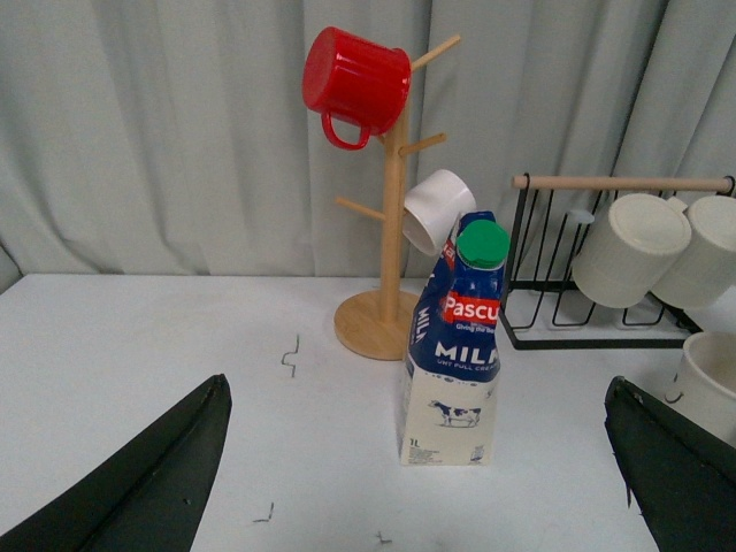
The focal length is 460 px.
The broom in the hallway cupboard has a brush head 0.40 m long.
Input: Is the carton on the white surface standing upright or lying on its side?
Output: Standing upright
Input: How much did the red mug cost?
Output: I can't tell the red mug's price from a photo.
Input: which is deeper the surface at (301, 190) or the milk at (454, 346)
Output: surface at (301, 190)
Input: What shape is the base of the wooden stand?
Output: The base of the wooden stand is round.
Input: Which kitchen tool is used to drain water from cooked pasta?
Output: A colander
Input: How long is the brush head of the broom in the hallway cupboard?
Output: The broom's brush head is 0.40 m long.
